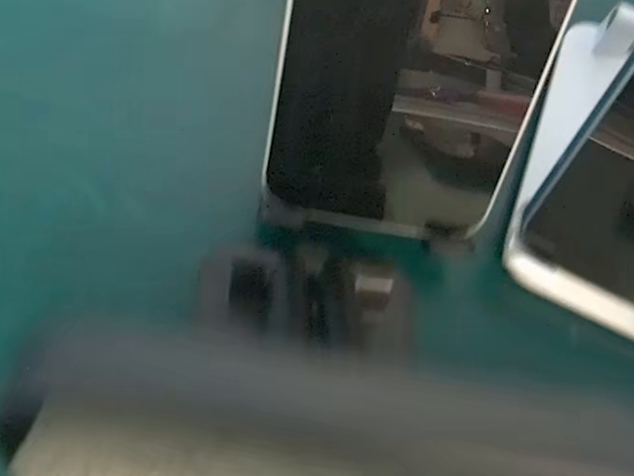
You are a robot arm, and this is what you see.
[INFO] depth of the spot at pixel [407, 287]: 9.0 in.
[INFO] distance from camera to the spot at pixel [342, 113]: 7.4 in.
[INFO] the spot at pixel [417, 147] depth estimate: 7.7 in.
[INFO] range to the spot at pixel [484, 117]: 7.4 in.
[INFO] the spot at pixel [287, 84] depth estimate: 7.1 in.
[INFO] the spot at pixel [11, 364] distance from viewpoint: 7.9 in.
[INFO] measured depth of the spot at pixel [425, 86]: 7.1 in.
